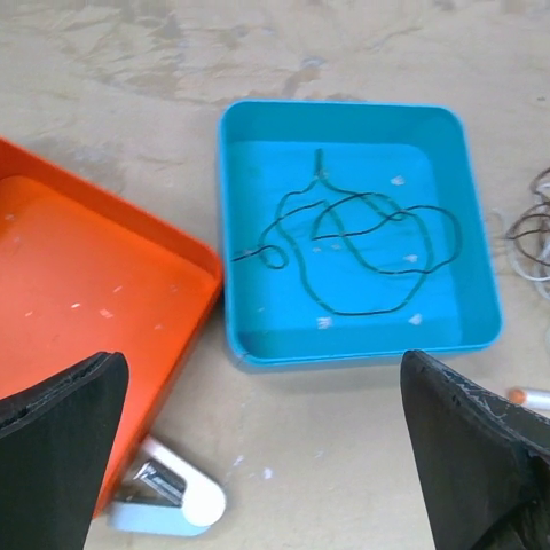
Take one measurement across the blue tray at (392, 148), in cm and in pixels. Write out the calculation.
Actual span: about 18.9 cm
Edges: (344, 102), (367, 358)
Span in the image = sqrt((367 - 344)^2 + (358 - 102)^2) = 257 px
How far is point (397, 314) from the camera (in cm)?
37.8
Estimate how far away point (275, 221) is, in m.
0.380
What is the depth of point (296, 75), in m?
0.425
